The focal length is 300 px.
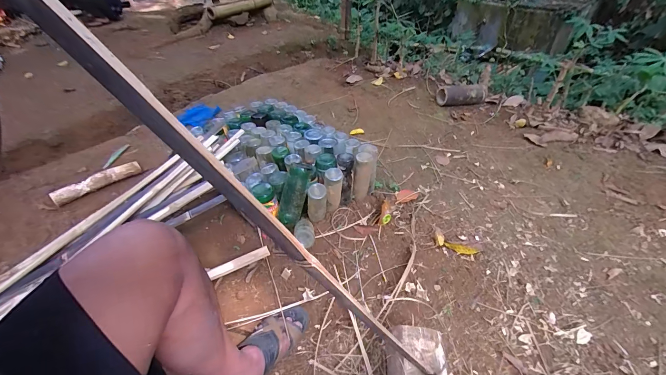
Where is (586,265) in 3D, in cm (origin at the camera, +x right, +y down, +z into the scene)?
(76.4, 23.4, 90.5)

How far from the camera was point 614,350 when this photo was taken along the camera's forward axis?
73.1 centimetres

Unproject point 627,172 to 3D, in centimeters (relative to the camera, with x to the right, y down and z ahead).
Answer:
(118.7, -6.2, 121.3)

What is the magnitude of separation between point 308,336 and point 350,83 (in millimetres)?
1652

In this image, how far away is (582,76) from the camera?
7.049 ft

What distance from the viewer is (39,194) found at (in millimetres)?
1229

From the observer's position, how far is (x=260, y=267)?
92.2 centimetres

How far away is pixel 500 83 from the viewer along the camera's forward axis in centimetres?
218.2

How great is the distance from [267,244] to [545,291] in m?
0.82

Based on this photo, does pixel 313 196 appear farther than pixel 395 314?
Yes

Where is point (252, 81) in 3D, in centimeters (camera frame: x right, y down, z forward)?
(-54.6, -72.0, 203.6)

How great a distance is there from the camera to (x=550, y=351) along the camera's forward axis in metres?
0.73

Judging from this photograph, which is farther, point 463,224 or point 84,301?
point 463,224

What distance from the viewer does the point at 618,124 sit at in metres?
1.46

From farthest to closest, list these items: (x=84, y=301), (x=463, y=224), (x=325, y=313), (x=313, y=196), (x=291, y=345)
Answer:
(x=463, y=224), (x=313, y=196), (x=325, y=313), (x=291, y=345), (x=84, y=301)

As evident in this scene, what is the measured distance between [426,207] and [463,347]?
1.563ft

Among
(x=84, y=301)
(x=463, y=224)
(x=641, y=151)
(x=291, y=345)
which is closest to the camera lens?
(x=84, y=301)

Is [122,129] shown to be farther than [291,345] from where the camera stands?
Yes

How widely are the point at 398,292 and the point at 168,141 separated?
72.4 cm

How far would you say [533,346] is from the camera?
0.74 metres

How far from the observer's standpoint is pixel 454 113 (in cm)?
162.3

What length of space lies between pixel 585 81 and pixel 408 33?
1.35 metres

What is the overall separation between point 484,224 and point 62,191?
5.315ft
